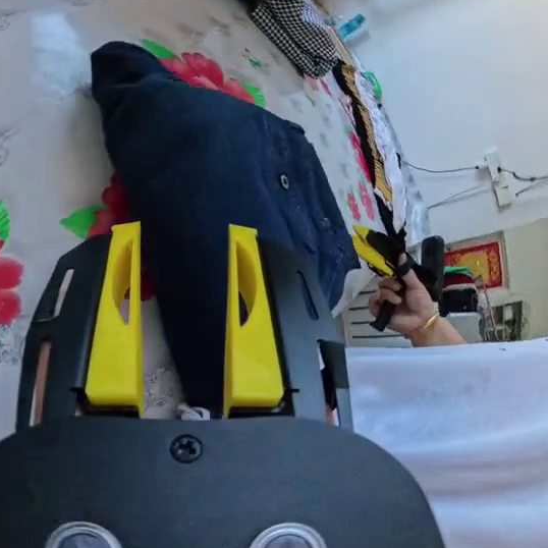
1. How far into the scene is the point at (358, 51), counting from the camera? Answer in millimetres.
2193
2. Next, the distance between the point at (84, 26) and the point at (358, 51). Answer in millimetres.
2865
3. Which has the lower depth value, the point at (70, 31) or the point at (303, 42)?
point at (70, 31)
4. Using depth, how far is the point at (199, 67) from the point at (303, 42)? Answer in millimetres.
533
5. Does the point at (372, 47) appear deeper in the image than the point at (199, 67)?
yes
